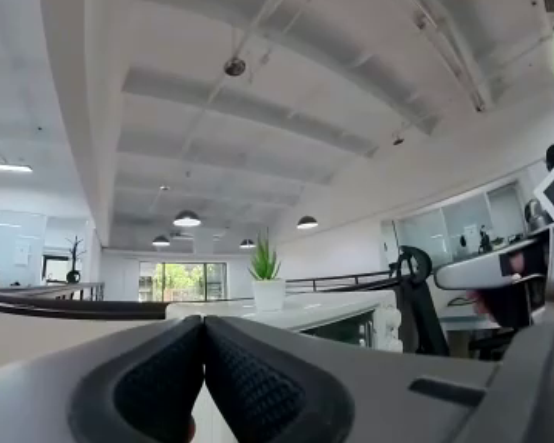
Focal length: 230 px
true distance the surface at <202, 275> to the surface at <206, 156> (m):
2.9
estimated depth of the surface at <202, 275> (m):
5.5
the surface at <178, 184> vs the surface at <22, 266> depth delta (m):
2.4
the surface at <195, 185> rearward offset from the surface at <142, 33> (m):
3.4
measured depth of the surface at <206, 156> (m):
4.2
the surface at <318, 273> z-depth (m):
6.3
